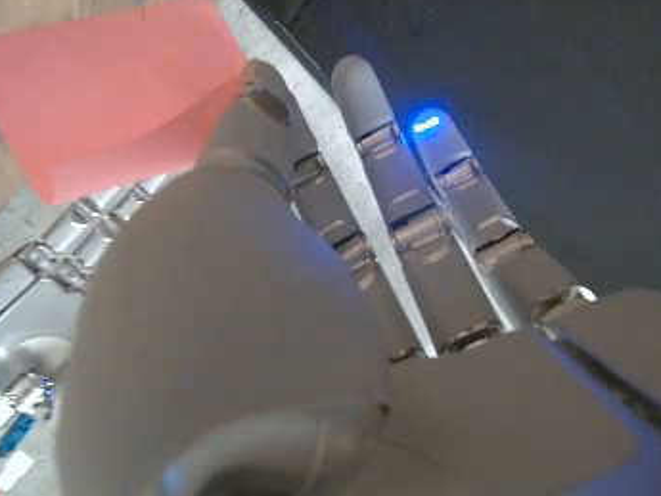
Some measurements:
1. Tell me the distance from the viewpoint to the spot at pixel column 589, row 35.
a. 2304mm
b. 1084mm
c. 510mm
c
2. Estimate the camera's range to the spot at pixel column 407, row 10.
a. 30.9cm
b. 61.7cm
b
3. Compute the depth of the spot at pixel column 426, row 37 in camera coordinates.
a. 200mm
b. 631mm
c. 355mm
b
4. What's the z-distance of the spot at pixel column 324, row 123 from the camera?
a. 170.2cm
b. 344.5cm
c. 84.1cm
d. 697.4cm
c
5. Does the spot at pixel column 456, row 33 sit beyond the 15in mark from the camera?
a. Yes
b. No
a
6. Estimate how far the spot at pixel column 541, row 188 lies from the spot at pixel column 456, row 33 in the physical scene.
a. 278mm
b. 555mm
a
